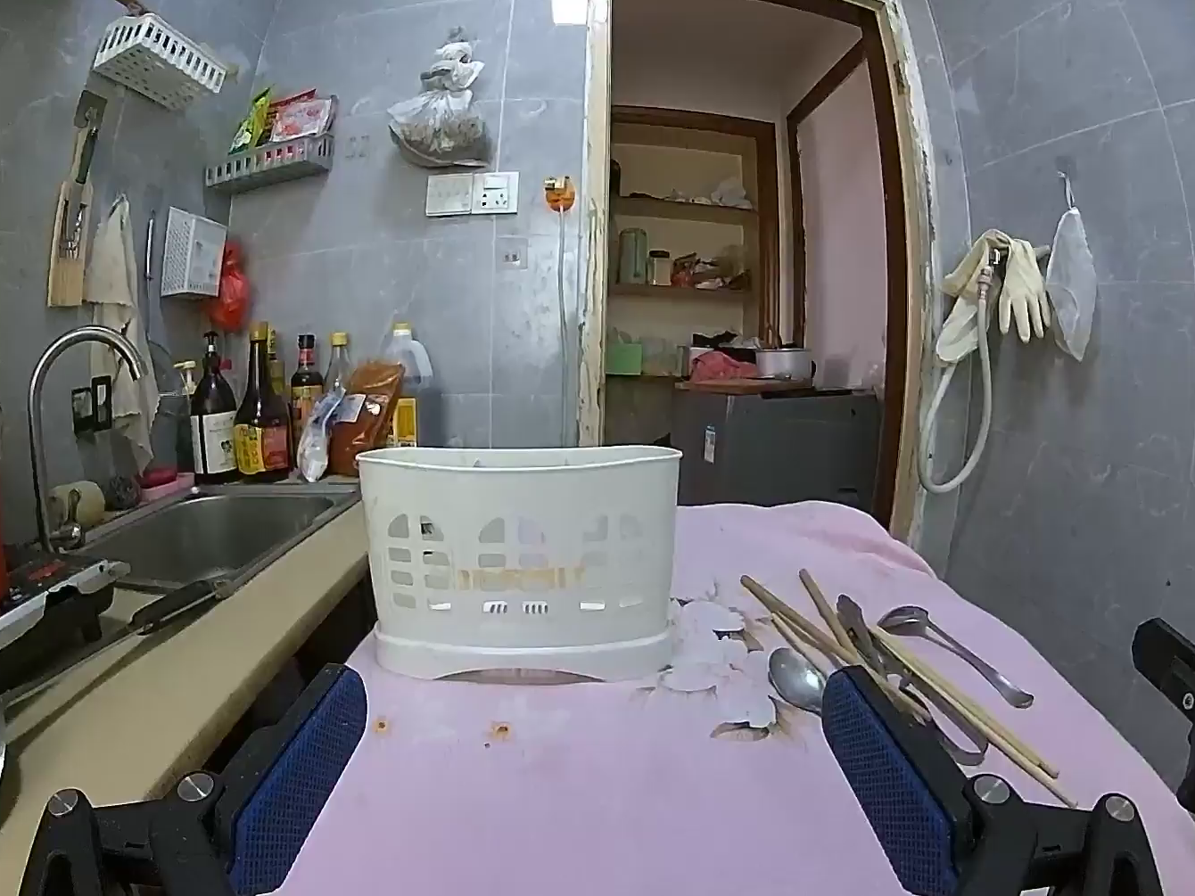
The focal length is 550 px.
> Which direction, right or left, would a camera pan that heads away from the sink at [221, 532]?
Right
> Moving the sink at [221, 532] away from the photo's centre by pulling: which side is the puller on, right or left?
Left
